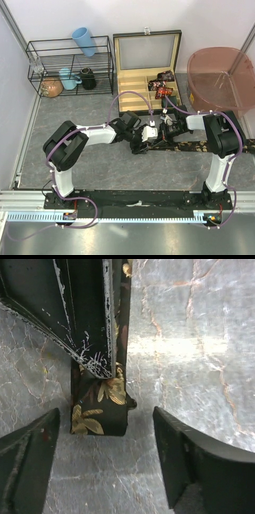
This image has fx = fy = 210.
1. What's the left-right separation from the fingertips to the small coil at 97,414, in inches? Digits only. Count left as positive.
+0.2
